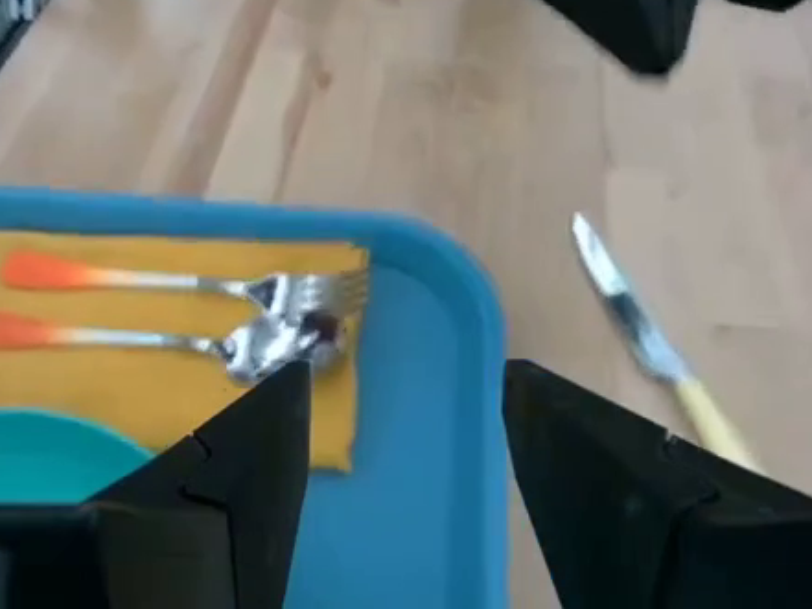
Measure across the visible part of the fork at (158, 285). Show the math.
True size: about 19.4 cm
Opposite edges: (2, 277), (366, 297)
Size in pixels = sqrt((366 - 2)^2 + (297 - 277)^2) = 365 px
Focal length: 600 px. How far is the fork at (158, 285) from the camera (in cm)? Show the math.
Distance from the camera = focal length * true size / size in pixels = 600 * 19.4 / 365 = 31.9 cm
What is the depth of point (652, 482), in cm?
6.3
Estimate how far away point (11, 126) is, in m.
0.394
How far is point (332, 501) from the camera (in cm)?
25.9
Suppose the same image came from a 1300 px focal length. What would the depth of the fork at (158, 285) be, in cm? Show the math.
Distance from the camera = focal length * true size / size in pixels = 1300 * 19.4 / 365 = 69.1 cm
